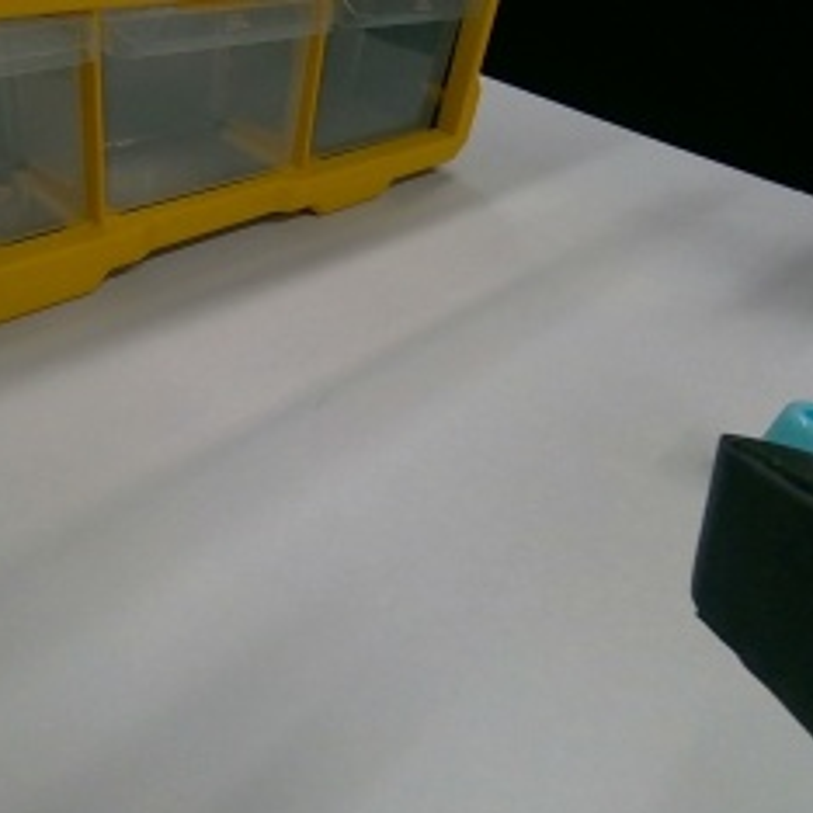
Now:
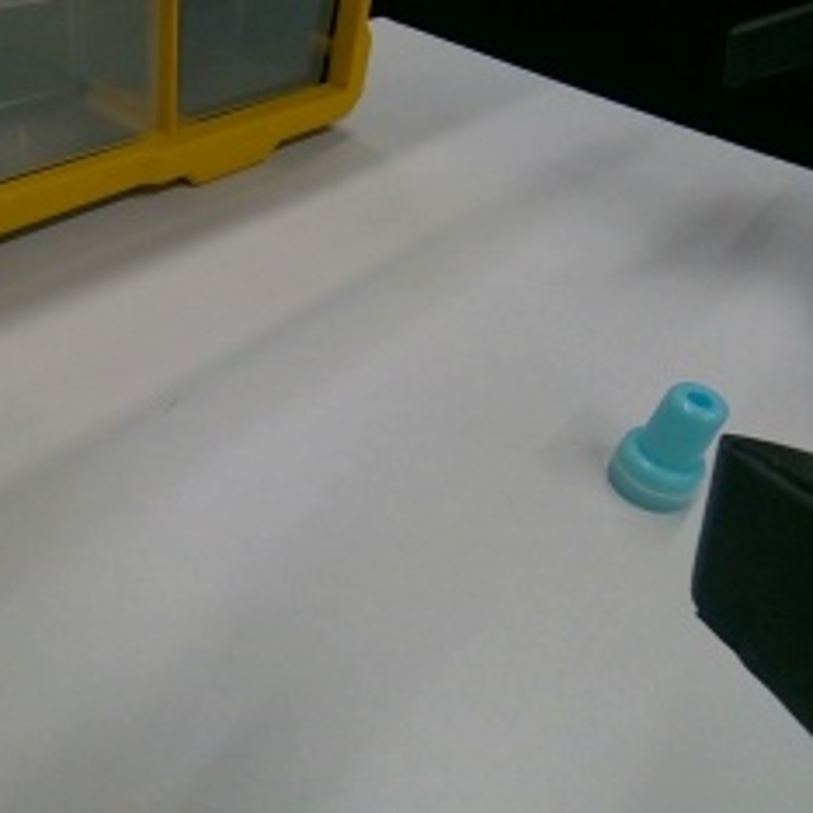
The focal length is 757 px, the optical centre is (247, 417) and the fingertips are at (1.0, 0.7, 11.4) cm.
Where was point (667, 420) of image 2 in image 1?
[785, 433]
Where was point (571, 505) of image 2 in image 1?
[687, 510]
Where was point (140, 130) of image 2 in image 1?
[276, 163]
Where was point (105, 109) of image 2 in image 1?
[241, 144]
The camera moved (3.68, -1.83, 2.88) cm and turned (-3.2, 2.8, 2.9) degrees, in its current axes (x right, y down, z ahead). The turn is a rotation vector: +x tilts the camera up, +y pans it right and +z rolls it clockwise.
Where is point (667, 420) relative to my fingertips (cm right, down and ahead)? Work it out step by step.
In image 1: (785, 433)
Lens distortion: small
Without the rotation = (785, 433) rotated by (3.2, -2.8, -2.9) degrees = (731, 365)
Parallax in x = 731 - 667 = 64 px
Pixels from centre = 731 - 247 = 484 px
Depth = (focal length · move right - pixels from centre · move ahead) / parallax = (757 · 3.68 - 484 · 2.88) / 64 = (2785.76 - 1393.92) / 64 = 1391.84 / 64 = 21.7 cm
Right of the camera = (x - centre x) · depth / focal length = (667 - 247) · 21.7 / 757 = 12.0 cm
Down from the camera = (y - centre y) · depth / focal length = (420 - 417) · 21.7 / 757 = 0.1 cm
From the fingertips = (right, down, depth) - fingertips = (12.0, 0.1, 21.7) - (1.0, 0.7, 11.4) = (11.0, -0.6, 10.3) cm
If I closed now, would that point be between the fingertips? no
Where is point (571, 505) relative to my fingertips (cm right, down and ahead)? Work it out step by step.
In image 1: (687, 510)
Lens distortion: small
Without the rotation = (687, 510) rotated by (3.2, -2.8, -2.9) degrees = (640, 445)
Parallax in x = 640 - 571 = 69 px
Pixels from centre = 640 - 247 = 393 px
Depth = (focal length · move right - pixels from centre · move ahead) / parallax = (757 · 3.68 - 393 · 2.88) / 69 = (2785.76 - 1131.84) / 69 = 1653.92 / 69 = 24.0 cm
Right of the camera = (x - centre x) · depth / focal length = (571 - 247) · 24.0 / 757 = 10.3 cm
Down from the camera = (y - centre y) · depth / focal length = (505 - 417) · 24.0 / 757 = 2.8 cm
From the fingertips = (right, down, depth) - fingertips = (10.3, 2.8, 24.0) - (1.0, 0.7, 11.4) = (9.3, 2.1, 12.6) cm
If I closed now, would that point be between the fingertips? no
